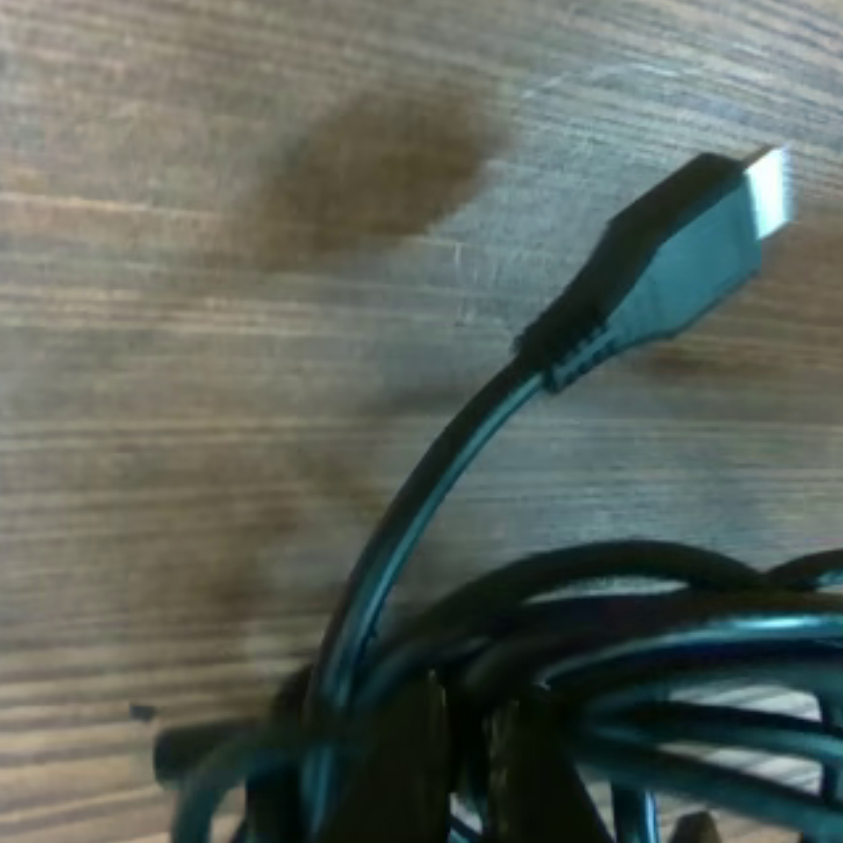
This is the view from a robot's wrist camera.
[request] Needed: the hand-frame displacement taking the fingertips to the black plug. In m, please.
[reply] 0.030 metres right, then 0.040 metres up, then 0.050 metres forward
